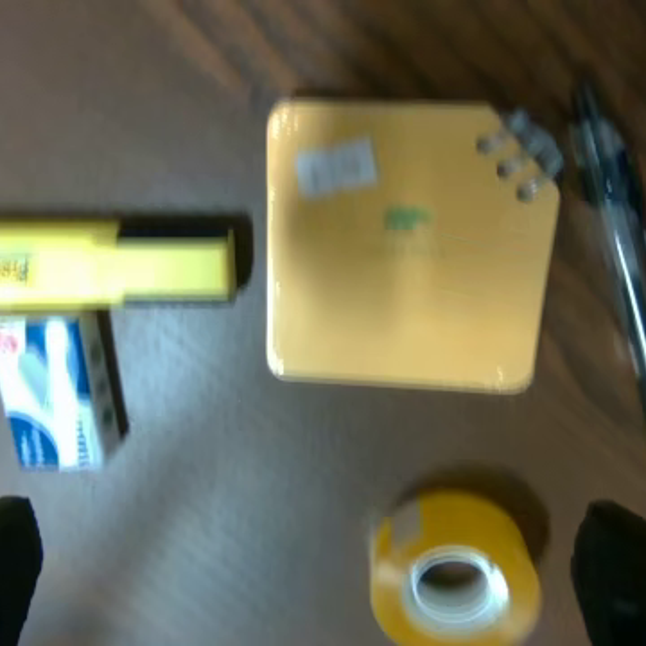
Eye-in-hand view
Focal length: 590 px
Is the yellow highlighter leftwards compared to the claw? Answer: yep
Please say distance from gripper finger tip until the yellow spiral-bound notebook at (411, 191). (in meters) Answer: 0.100
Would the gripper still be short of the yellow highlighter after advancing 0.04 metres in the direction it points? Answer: yep
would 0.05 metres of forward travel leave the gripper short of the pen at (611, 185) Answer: yep
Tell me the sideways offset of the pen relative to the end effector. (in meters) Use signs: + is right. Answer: 0.085
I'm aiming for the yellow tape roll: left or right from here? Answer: right
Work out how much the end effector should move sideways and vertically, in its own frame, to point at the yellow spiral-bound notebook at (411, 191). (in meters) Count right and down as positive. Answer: (0.031, -0.034)
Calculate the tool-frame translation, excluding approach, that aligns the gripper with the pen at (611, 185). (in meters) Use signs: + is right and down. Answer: (0.085, -0.036)
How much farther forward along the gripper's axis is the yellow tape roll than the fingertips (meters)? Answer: 0.071
